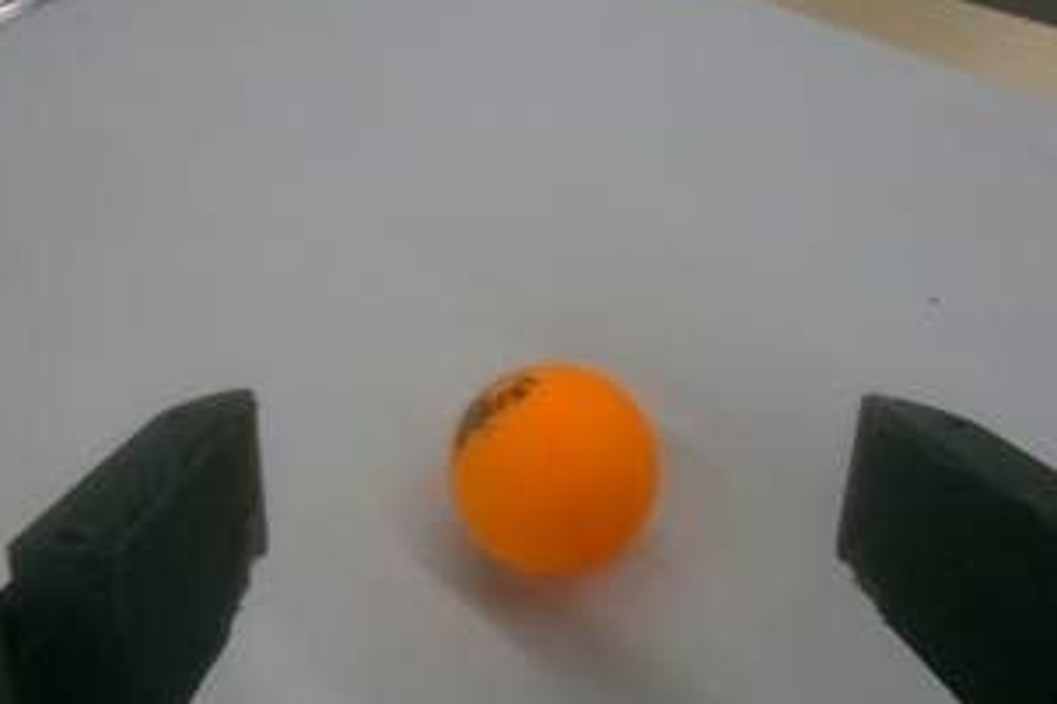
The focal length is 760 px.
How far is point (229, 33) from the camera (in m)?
0.297
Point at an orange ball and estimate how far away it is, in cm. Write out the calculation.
Location: (554, 471)
Edges: (478, 545), (629, 394)
Apparent size = √((629 - 478)² + (545 - 394)²) = 214 px
Physical size ≈ 4.0 cm
Depth = focal length · physical size / apparent size = 760 · 4.0 / 214 = 14.2 cm
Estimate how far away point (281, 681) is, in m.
0.148
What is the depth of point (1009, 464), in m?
0.076
